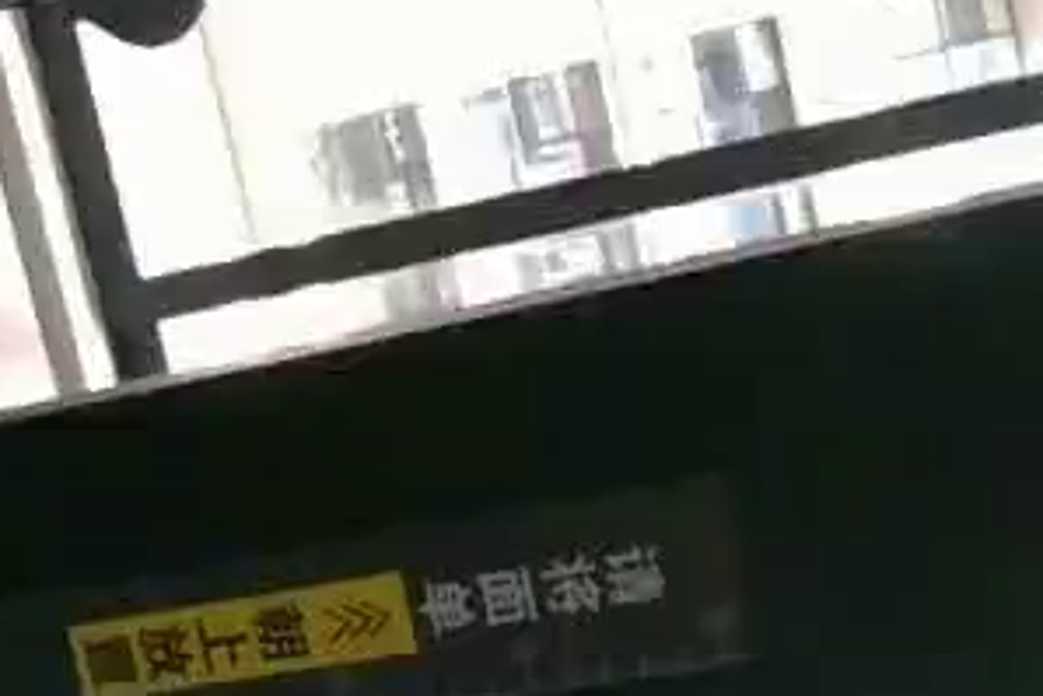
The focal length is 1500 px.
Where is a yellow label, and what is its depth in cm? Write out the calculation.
Pixel: (337, 624)
Edges: (73, 668), (412, 612)
Size in the image = √((412 − 73)² + (668 − 612)²) = 344 px
Real size ≈ 9.2 cm
Depth = focal length × real size ÷ size in the image = 1500 × 9.2 ÷ 344 = 40.1 cm
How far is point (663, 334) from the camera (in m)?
0.358
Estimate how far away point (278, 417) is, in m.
0.377
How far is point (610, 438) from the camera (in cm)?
36.3
